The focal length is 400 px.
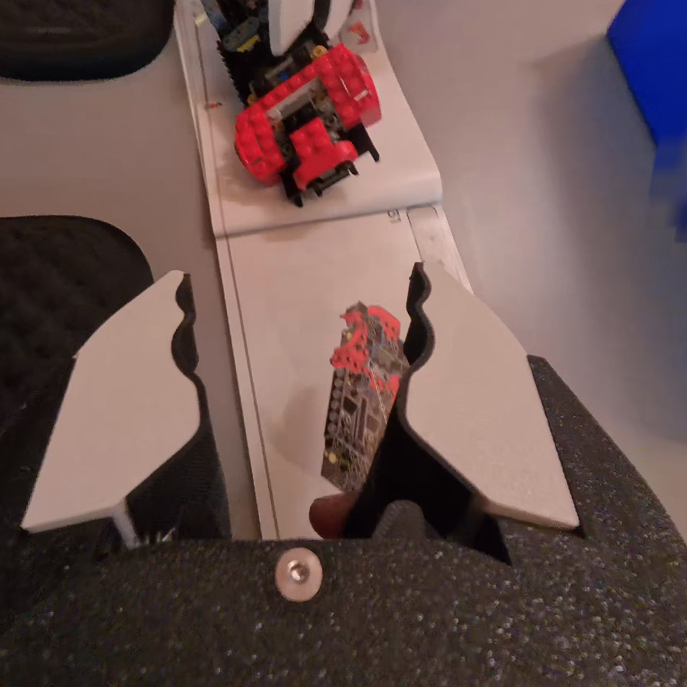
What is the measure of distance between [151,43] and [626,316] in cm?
31.5

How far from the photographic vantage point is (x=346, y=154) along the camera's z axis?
17.4cm

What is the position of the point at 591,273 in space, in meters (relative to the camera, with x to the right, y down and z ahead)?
(0.132, -0.040, 0.229)

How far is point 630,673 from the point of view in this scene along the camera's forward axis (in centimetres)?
5.2

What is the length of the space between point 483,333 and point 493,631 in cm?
6.1

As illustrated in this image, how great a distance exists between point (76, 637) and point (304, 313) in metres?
0.162

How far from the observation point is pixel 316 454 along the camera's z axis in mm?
186

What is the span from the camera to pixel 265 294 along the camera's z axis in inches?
7.85

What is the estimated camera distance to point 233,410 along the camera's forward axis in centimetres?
18.6

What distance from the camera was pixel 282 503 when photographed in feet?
0.590

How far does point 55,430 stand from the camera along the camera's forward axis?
0.070m

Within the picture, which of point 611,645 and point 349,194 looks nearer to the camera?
point 611,645

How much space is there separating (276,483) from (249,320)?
0.075 m

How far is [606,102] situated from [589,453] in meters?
0.286

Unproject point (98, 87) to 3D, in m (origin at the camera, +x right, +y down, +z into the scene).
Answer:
(-0.151, -0.157, 0.214)

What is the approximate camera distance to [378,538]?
0.200 ft

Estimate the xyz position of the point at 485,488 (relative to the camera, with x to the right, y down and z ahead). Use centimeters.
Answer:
(2.1, 2.2, 6.9)

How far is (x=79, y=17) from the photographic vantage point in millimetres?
202

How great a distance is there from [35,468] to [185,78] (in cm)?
25.0
